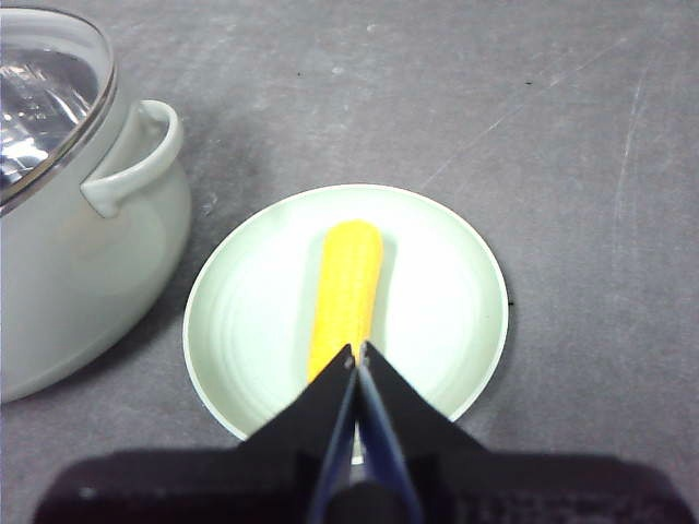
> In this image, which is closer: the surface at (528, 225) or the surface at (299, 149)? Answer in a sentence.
Between the surface at (528, 225) and the surface at (299, 149), the one more in the foreground is the surface at (528, 225).
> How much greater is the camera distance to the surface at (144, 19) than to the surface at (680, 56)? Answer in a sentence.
The depth gap between the surface at (680, 56) and the farther surface at (144, 19) is 0.164 m.
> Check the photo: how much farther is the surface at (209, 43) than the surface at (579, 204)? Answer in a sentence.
The camera's distance to the surface at (209, 43) is greater than its distance to the surface at (579, 204) by 0.206 m.
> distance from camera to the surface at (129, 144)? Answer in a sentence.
The z-distance from the camera to the surface at (129, 144) is 0.281 m.
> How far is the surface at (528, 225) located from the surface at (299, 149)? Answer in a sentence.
In the real scene, the surface at (528, 225) and the surface at (299, 149) are separated by 0.209 m, point to point.
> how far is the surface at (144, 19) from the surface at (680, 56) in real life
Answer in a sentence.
The direct distance between the surface at (680, 56) and the surface at (144, 19) works out to 0.610 m.
